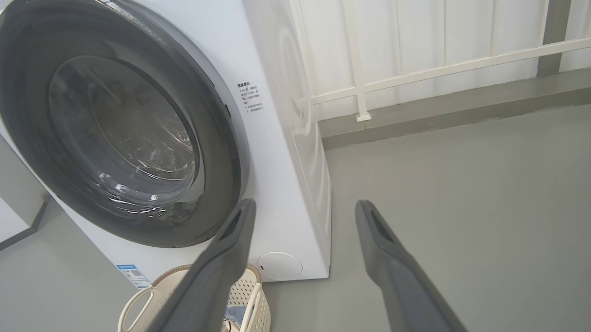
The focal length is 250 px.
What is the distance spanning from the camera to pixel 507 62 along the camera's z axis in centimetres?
111.5

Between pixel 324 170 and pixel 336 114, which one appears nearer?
pixel 324 170

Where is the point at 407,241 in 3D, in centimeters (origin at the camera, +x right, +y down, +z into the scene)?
(29.8, 20.2, 65.8)

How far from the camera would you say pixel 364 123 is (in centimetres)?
126.6

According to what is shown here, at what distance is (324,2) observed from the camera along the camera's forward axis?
1.14 m

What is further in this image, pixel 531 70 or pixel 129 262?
pixel 531 70

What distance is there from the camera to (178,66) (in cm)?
34.4

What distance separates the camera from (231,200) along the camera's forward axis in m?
0.45

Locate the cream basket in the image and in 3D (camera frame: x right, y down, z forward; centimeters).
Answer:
(250, 300), at (-8.4, 24.7, 44.5)

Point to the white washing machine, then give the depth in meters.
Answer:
(283,150), 0.443 meters

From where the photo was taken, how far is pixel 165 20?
36.5cm

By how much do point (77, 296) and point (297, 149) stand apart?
3.084ft

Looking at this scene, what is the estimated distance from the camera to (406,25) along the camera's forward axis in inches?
44.47

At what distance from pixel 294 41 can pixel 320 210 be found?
439 millimetres

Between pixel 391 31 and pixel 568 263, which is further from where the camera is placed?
pixel 391 31

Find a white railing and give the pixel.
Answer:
(432,73)

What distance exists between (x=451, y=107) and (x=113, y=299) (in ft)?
4.97

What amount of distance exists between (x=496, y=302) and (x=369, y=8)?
3.786 ft

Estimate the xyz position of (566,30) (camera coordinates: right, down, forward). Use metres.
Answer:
(1.163, -0.588, 1.050)

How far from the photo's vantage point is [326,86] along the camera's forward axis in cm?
130.2
